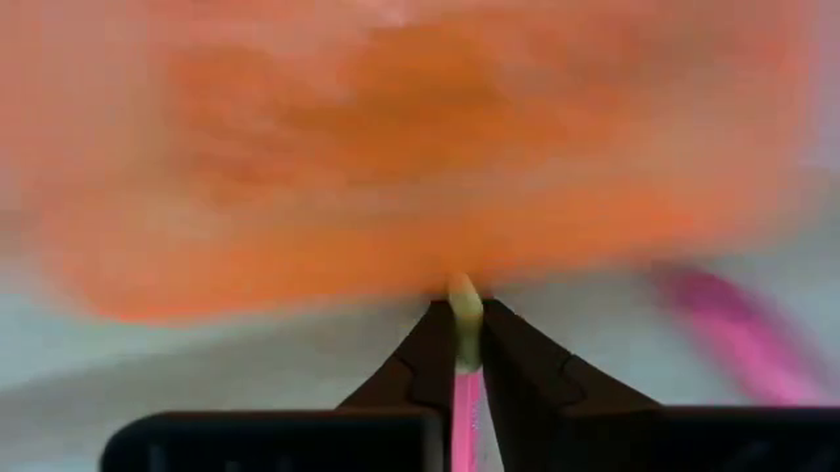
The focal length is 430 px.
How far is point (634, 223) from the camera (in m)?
0.101
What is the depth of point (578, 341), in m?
0.113
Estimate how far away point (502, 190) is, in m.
0.097
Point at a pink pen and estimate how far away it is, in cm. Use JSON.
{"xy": [739, 332], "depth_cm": 10.7}
